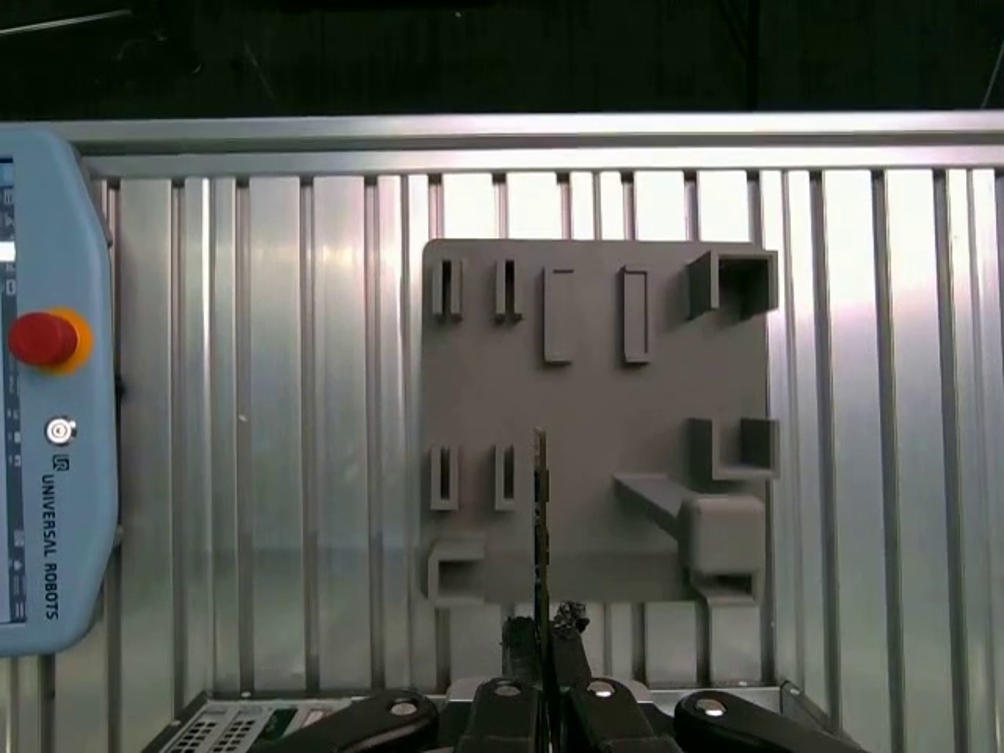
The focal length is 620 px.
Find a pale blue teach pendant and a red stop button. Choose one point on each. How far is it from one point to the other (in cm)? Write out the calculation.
Pale blue teach pendant: at (54, 472), depth ≈ 33.9 cm
Red stop button: at (41, 336), depth ≈ 32.2 cm
Offset in the image plane ≈ 7.4 cm
Depth offset = 33.9 - 32.2 = 1.7 cm
Distance = √(offset in the image plane² + depth offset²) = √(7.4² + 1.7²) = 7.6 cm
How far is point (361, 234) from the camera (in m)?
0.379
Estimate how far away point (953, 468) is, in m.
0.380
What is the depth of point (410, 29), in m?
1.187
